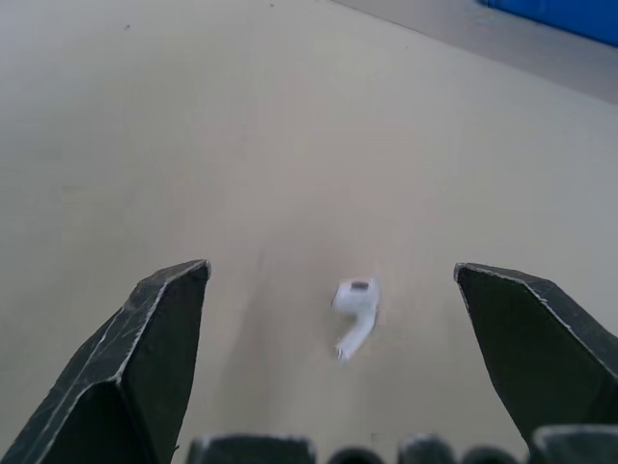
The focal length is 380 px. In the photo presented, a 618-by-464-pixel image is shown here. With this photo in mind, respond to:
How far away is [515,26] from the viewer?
0.292 metres

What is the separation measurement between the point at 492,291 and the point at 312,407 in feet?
0.213

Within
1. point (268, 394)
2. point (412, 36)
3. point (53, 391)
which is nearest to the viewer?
point (53, 391)

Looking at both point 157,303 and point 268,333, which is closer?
point 157,303

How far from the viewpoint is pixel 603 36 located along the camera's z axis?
294 millimetres

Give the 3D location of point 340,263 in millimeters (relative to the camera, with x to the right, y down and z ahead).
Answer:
(11, 11, 145)

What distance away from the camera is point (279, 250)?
145 mm

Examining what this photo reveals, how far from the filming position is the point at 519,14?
0.300 metres

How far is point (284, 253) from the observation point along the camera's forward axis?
145 mm

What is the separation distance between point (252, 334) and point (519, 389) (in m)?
0.080

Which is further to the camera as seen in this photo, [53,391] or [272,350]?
[272,350]

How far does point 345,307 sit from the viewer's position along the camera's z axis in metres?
0.135

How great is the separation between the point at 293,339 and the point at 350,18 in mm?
227

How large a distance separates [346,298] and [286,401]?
41mm

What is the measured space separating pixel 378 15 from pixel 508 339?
257 millimetres

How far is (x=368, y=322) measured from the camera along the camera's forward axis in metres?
0.133

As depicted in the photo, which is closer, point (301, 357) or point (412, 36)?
point (301, 357)

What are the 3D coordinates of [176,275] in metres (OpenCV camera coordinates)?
(-0.029, 0.009, 0.080)

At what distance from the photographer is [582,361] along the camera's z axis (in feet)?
0.198

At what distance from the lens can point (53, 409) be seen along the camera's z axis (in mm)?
54

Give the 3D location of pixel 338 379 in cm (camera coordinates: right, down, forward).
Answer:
(0.9, 4.7, 12.1)

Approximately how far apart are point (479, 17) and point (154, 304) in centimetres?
32.6

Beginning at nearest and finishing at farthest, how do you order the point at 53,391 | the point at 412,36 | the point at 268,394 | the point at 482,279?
the point at 53,391
the point at 482,279
the point at 268,394
the point at 412,36
